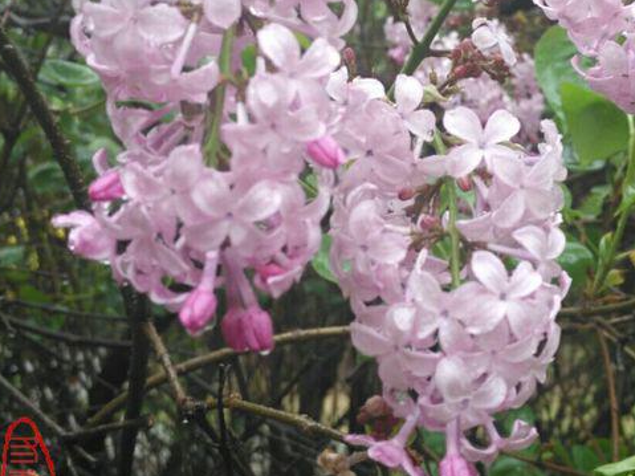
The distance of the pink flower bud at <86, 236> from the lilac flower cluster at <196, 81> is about 3.6 centimeters.
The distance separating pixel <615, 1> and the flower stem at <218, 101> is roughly 10.5 centimeters.
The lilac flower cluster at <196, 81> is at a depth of 23.1 centimeters.
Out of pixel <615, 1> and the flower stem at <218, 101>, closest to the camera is the flower stem at <218, 101>.
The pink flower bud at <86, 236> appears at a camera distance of 23.9 centimeters.
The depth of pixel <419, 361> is 24.4 centimeters.
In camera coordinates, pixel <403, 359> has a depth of 24.6 centimeters.
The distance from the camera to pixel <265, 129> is 22.5 centimeters.
